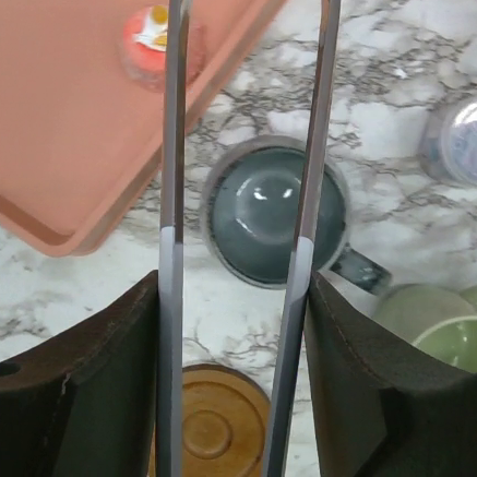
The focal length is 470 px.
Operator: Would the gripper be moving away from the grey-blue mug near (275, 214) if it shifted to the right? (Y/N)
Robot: N
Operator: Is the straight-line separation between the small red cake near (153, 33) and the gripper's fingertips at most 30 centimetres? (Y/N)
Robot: Y
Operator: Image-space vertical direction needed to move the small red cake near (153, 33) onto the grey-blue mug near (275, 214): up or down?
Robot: Down
